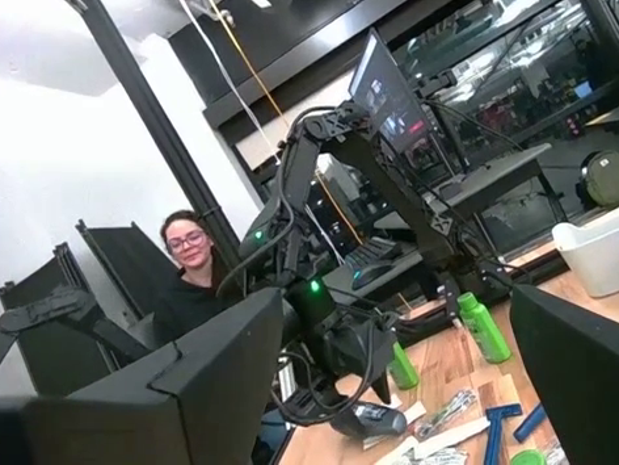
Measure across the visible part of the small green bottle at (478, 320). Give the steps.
Real span ~ 10.2 cm
Opposite edges: (463, 294), (502, 362)
Apparent span = sqrt((502 - 463)**2 + (362 - 294)**2) = 78 px
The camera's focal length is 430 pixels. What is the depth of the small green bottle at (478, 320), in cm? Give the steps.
Depth = focal length * real span / apparent span = 430 * 10.2 / 78 = 56.2 cm
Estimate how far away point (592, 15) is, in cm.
344.3
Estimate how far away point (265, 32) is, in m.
3.495
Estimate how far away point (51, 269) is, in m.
2.572
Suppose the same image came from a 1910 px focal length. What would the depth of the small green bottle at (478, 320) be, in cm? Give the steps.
Depth = focal length * real span / apparent span = 1910 * 10.2 / 78 = 249.8 cm
